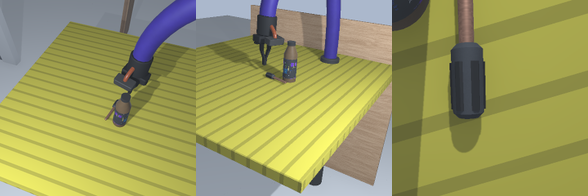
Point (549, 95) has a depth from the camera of 0.14 m.
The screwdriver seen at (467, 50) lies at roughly 0.11 m from the camera.
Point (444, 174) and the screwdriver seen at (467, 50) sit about 0.08 m from each other.
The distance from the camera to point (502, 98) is 0.13 m.
